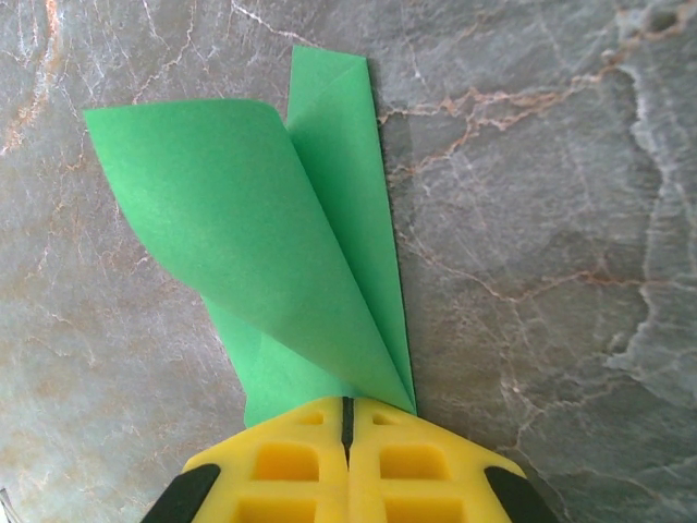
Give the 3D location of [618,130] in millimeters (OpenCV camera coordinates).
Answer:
(33, -16, 52)

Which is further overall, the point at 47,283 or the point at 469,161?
the point at 47,283

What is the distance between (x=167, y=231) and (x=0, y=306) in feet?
0.96

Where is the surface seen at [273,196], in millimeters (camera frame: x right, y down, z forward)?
(-12, -9, 64)

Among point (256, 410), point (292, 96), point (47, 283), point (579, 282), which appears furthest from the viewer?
point (47, 283)

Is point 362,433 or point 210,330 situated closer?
point 362,433

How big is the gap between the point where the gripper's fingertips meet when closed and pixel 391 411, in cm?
1.5

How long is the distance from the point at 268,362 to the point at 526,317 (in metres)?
0.06

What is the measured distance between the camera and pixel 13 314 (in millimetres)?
257

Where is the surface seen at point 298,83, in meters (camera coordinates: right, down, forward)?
(-0.010, -0.032, 0.078)

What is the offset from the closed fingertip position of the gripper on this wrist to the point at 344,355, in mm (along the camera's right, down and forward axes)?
(-2, -18, -18)

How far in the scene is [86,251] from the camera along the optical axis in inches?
6.41

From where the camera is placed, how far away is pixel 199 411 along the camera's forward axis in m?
0.14

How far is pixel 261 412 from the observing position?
111mm

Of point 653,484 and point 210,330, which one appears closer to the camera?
point 653,484

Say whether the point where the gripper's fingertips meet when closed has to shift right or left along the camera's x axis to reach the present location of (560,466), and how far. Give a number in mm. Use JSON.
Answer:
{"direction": "right", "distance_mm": 33}

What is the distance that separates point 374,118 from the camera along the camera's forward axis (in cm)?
7.1

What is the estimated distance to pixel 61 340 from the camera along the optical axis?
213 millimetres

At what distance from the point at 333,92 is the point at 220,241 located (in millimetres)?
33

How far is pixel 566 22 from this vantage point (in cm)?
5.2

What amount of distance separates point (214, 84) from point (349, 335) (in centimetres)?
6.3

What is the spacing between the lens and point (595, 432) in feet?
0.21

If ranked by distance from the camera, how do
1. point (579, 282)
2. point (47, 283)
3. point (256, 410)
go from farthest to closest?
point (47, 283), point (256, 410), point (579, 282)

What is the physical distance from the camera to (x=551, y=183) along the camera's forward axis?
58 mm

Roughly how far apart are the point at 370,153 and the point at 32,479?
0.47m

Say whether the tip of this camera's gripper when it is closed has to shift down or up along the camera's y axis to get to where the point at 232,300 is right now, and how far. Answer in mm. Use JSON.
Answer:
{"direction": "up", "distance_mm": 28}

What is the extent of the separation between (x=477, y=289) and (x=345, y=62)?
4.3 centimetres
